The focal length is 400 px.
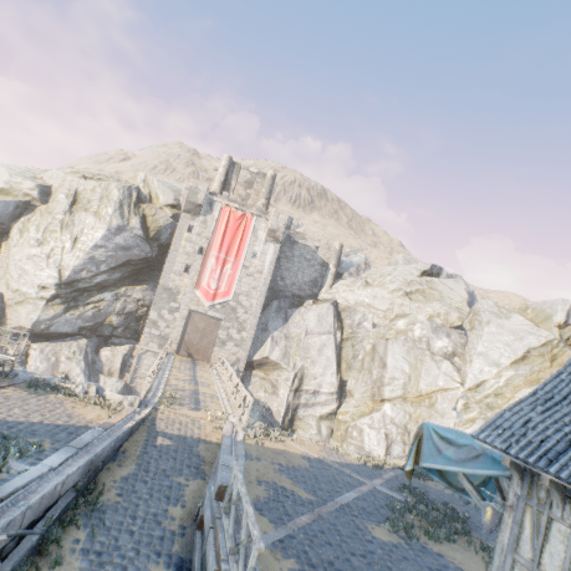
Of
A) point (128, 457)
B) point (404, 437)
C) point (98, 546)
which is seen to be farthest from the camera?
point (404, 437)

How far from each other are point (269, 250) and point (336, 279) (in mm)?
8496

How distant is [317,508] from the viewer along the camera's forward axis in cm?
1076

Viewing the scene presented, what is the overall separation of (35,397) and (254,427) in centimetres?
820

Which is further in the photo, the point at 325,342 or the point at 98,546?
the point at 325,342

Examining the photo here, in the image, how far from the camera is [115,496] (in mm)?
10073

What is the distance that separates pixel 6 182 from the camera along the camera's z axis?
34.1m

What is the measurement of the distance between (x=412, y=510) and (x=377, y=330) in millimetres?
23197

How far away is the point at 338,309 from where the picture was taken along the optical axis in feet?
125

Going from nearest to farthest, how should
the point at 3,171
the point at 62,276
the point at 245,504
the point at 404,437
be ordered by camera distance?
the point at 245,504 → the point at 404,437 → the point at 62,276 → the point at 3,171

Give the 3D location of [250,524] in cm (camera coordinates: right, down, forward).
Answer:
(-57, 389, 639)

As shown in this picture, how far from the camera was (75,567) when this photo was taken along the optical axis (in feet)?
25.5

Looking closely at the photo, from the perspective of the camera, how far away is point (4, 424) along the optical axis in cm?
1006

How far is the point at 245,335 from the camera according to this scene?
34.8 m

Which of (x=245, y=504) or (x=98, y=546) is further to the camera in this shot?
(x=98, y=546)

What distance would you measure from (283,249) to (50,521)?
106 ft

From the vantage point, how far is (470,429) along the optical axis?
82.8 ft

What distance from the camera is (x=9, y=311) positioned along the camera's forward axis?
31.1 metres

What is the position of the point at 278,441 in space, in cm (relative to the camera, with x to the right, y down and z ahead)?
(-32, 638, 1618)

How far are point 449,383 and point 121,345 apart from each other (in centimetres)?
2635

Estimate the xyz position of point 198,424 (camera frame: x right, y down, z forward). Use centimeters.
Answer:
(-345, 551, 1551)

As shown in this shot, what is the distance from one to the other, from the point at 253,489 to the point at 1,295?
30.5m

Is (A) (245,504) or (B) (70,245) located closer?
(A) (245,504)
